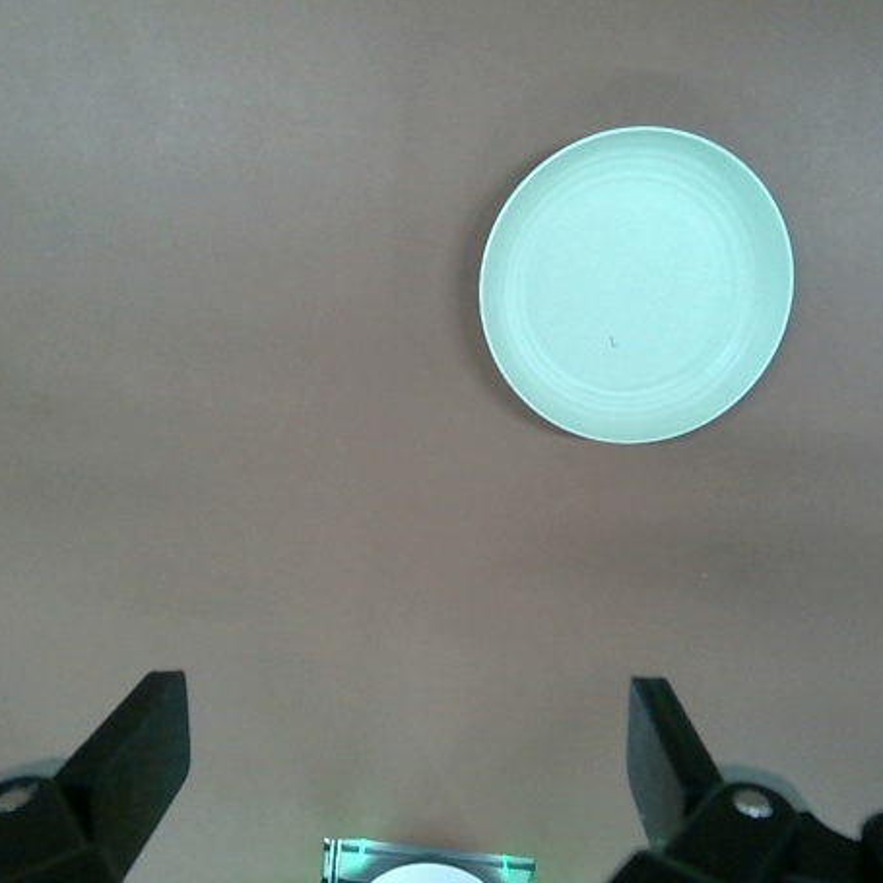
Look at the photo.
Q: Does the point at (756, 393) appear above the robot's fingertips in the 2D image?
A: yes
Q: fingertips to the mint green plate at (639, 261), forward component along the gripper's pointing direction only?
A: 40.5 cm
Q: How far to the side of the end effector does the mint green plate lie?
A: right 14.3 cm
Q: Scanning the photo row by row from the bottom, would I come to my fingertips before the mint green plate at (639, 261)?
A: yes
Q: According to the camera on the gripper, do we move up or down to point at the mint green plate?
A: up
